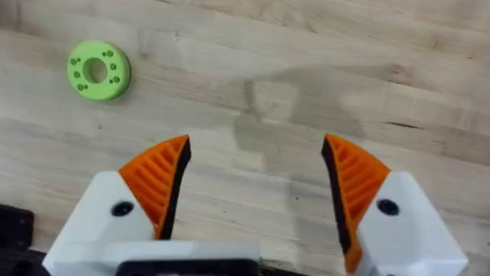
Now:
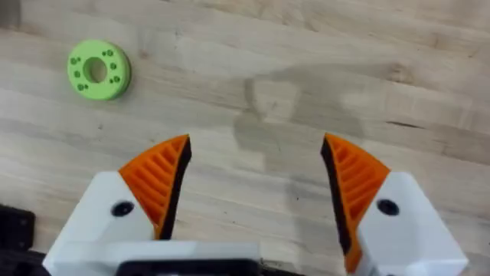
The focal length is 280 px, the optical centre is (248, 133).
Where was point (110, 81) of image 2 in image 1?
[110, 81]
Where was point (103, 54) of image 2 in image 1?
[103, 54]
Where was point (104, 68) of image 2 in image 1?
[104, 69]
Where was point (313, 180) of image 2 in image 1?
[312, 180]
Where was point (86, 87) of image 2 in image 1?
[86, 87]
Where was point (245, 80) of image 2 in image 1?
[245, 81]
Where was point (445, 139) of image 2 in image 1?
[444, 140]
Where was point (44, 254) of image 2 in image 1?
[43, 254]
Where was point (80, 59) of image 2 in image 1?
[79, 59]
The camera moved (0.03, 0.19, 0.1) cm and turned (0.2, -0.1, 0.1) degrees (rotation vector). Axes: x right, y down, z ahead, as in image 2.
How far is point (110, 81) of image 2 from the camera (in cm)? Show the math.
In image 1: (110, 81)
Lens distortion: small
Corrected for the turn = (110, 81) rotated by (-0.2, 0.1, -0.1) degrees = (111, 82)
Shift in x = 111 - 110 = 1 px, too small to triangulate
Depth by eye ≈ 42.3 cm
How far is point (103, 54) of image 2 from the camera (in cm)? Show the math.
In image 1: (103, 54)
Lens distortion: small
Corrected for the turn = (103, 54) rotated by (-0.2, 0.1, -0.1) degrees = (104, 55)
Shift in x = 104 - 103 = 1 px, too small to triangulate
Depth by eye ≈ 41.8 cm
